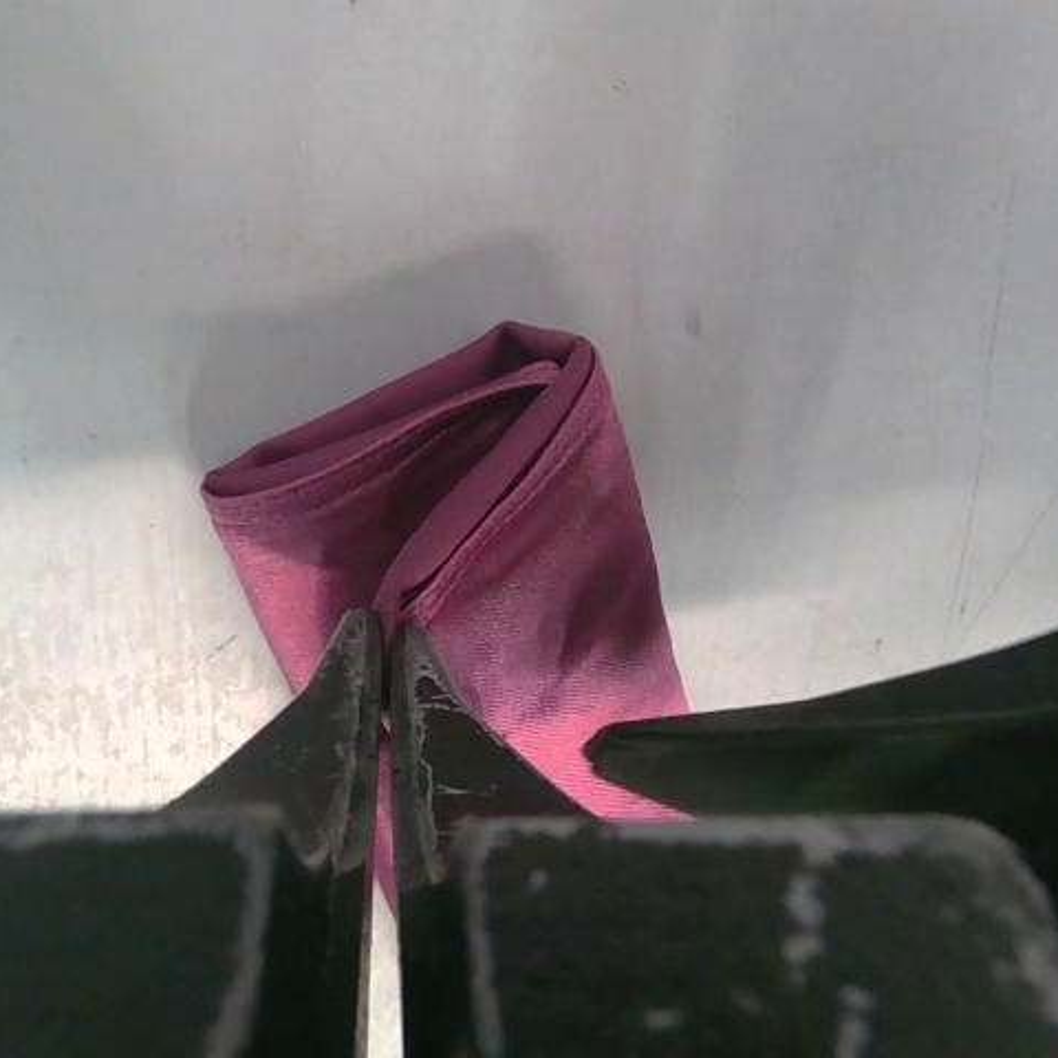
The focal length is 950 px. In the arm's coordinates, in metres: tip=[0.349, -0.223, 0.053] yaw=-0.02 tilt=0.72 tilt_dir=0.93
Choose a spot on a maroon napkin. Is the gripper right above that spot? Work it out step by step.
Maroon napkin: at (439, 508)
Going straight down, the gripper lands at: (310, 577)
Gap right in the picture ≈ 0.022 m
Gap up in the picture ≈ 0.013 m
Picture right, in the arm's axes = (cos(yaw), sin(yaw)) = (cos(-0.02), sin(-0.02)) = (1.000, -0.020)
Picture up, in the arm's axes = (-sin(yaw), cos(yaw)) = (0.020, 1.000)
Move = gap right × picture right + gap up × picture up = 0.022 × (1.000, -0.020) + 0.013 × (0.020, 1.000) = (0.022, 0.013) m
Target = tip + move = (0.349, -0.223) + (0.022, 0.013) = (0.371, -0.210) m
Distance to move = √(0.022² + 0.013²) = 0.026 m
Lined up (within 0.02 m)? 0.026 ≥ 0.02, so no
